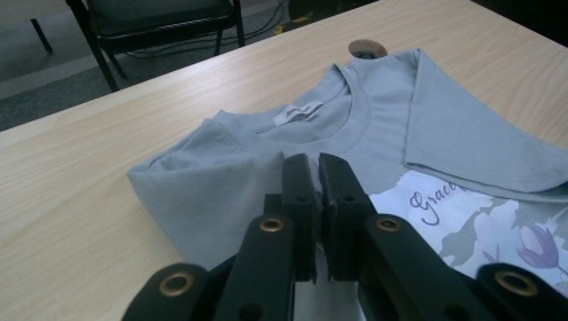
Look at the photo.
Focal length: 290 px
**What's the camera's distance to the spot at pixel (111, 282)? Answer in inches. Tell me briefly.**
Estimated at 7.4 inches.

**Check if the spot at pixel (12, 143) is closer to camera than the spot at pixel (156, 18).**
Yep.

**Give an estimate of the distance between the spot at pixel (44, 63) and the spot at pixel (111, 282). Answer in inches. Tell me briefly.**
I get 58.6 inches.

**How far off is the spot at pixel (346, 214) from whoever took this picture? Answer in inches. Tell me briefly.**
Its depth is about 3.0 inches.

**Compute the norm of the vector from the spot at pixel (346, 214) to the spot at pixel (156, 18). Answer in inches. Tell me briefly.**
That's roughly 35.3 inches.

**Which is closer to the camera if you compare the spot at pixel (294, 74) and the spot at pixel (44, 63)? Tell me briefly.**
The spot at pixel (294, 74) is nearer the lens.

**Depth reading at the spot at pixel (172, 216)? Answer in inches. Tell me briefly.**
It's about 7.6 inches away.

